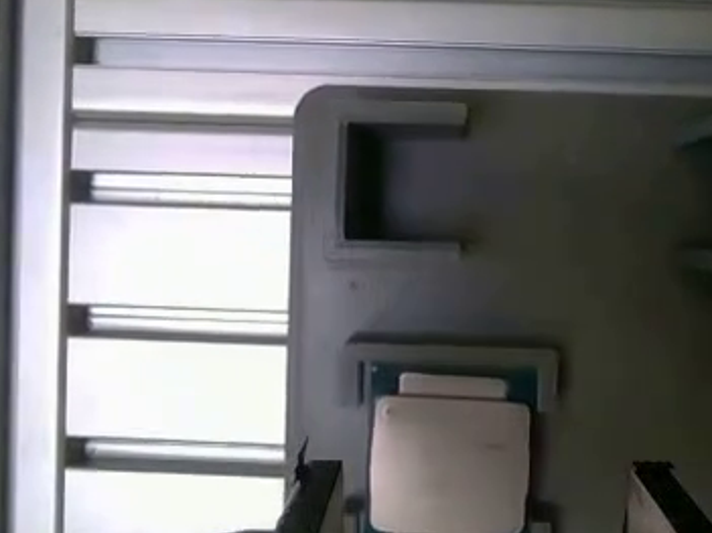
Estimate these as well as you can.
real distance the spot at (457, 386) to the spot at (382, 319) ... 1 inch.
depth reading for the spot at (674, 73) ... 9 inches.
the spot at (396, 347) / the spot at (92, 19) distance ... 5 inches.
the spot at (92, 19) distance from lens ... 9 inches.
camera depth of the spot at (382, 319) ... 9 inches.
